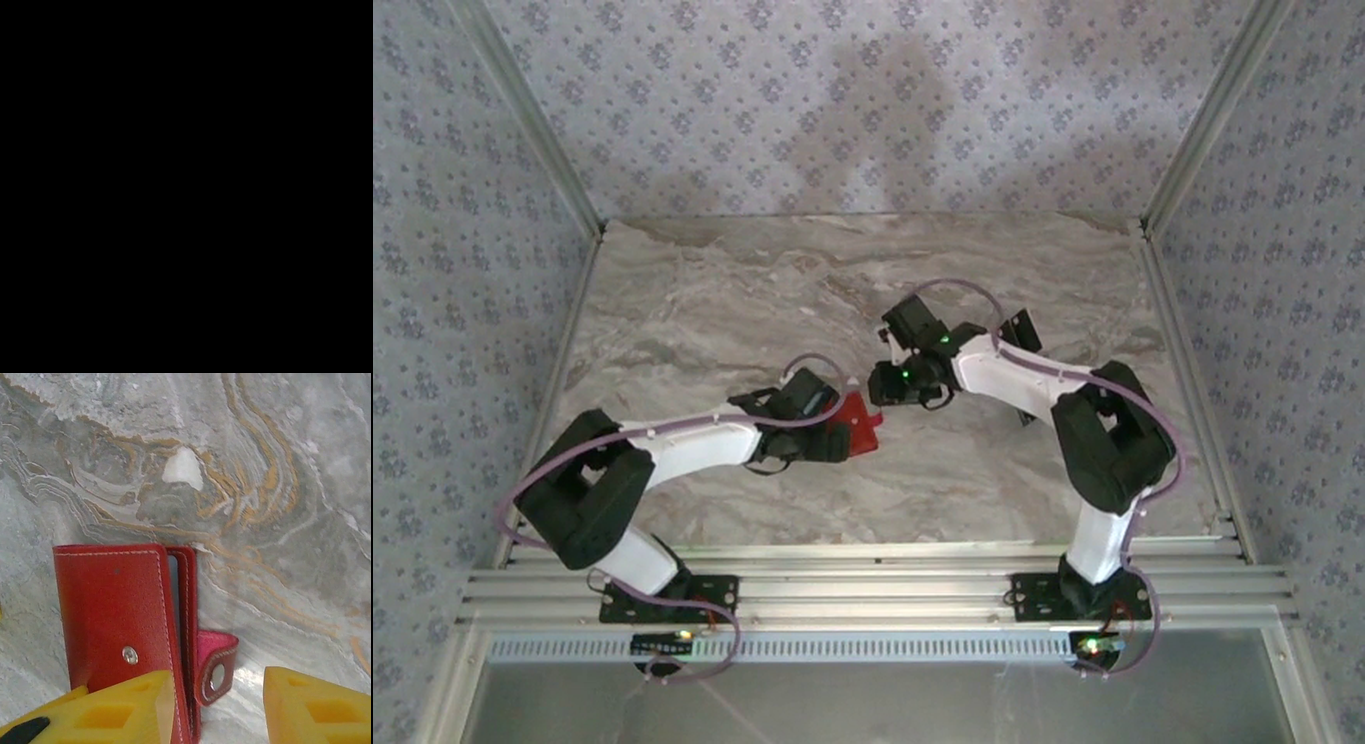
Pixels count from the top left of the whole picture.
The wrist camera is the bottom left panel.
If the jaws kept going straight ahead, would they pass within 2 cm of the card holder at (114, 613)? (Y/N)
N
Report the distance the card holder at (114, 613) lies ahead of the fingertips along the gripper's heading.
Around 5.3 cm
